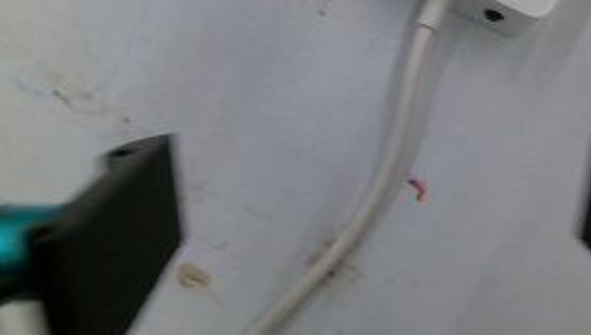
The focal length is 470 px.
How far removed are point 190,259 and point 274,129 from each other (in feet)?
0.240

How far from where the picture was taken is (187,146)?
0.228 metres

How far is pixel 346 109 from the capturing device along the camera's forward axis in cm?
21.9

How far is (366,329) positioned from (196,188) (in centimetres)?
10.3

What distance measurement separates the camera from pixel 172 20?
227mm

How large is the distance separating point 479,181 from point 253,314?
123 millimetres

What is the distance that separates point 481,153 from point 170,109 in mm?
147

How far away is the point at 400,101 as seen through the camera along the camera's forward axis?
20.9 centimetres

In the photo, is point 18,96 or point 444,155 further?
point 18,96

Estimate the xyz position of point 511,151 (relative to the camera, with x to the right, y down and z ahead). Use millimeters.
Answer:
(101, -8, 211)

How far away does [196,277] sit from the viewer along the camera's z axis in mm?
229

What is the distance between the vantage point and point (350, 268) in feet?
0.724

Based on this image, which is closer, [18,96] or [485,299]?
[485,299]

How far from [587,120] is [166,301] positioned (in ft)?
0.706

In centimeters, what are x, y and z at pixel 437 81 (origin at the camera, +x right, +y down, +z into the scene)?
(6.7, -4.0, 21.4)

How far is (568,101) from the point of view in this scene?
208 mm

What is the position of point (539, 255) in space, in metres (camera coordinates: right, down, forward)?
(0.114, 0.041, 0.211)

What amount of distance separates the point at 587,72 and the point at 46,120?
0.843ft

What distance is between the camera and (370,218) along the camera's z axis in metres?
0.215

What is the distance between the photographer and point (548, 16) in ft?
0.683
